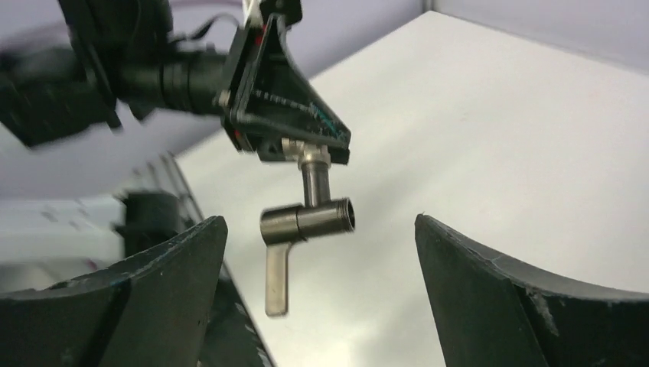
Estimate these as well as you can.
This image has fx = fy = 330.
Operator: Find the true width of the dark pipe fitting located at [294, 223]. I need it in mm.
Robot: 22
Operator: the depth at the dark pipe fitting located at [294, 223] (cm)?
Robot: 23.0
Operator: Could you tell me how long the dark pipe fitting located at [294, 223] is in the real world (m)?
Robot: 0.067
